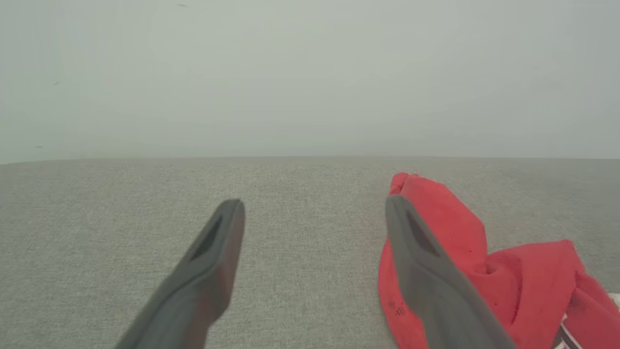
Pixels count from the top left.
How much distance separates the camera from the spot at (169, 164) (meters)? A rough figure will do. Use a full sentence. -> Seen from the camera, the spot at (169, 164) lies at a depth of 0.44 meters.
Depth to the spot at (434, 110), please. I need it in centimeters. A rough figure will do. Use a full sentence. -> Measured from the camera, the spot at (434, 110) is 64 centimeters away.
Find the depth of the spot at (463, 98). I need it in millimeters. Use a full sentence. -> The distance from the camera to the spot at (463, 98) is 637 millimeters.
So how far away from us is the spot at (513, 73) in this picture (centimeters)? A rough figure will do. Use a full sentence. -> The estimated depth of the spot at (513, 73) from the camera is 62 centimeters.
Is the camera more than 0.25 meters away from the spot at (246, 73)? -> Yes
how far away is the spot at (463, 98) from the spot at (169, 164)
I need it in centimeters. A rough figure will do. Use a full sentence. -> The vector from the spot at (169, 164) to the spot at (463, 98) has a length of 51 centimeters.
